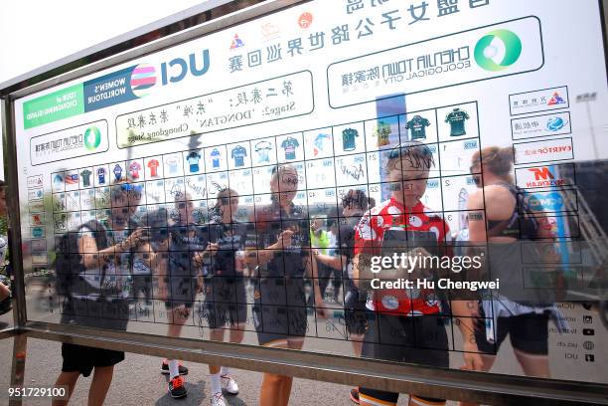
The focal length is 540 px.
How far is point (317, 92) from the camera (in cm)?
320.7
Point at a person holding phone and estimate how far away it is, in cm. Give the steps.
Pixel: (180, 282)
Edge pixels: (174, 397), (186, 194)
Size in pixels = √((186 − 174)² + (397 − 194)²) = 203 px
Real size ≈ 145.1 cm
Depth = focal length × real size ÷ size in pixels = 540 × 145.1 ÷ 203 = 386.0 cm
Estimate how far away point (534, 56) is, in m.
2.643
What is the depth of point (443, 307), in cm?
289.5
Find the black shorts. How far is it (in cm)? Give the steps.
Pixel: (518, 334)
Edge pixels: (475, 338), (547, 330)
Size in pixels = √((547 − 475)² + (338 − 330)²) = 72 px
Real size ≈ 36.5 cm
Depth = focal length × real size ÷ size in pixels = 540 × 36.5 ÷ 72 = 273.8 cm
